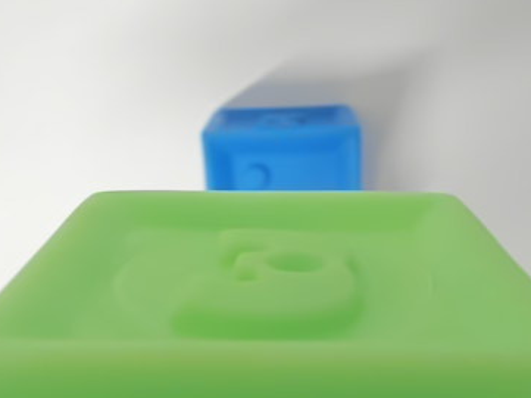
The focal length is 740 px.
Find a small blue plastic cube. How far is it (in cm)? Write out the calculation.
Location: (306, 146)
Edges: (203, 147), (359, 147)
Apparent span = 359 - 203 = 156 px
Physical span ≈ 5.3 cm
Depth = focal length * physical span / apparent span = 740 * 5.3 / 156 = 25.1 cm
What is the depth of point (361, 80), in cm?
29.2
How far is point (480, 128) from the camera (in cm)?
29.7
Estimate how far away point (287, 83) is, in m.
0.292
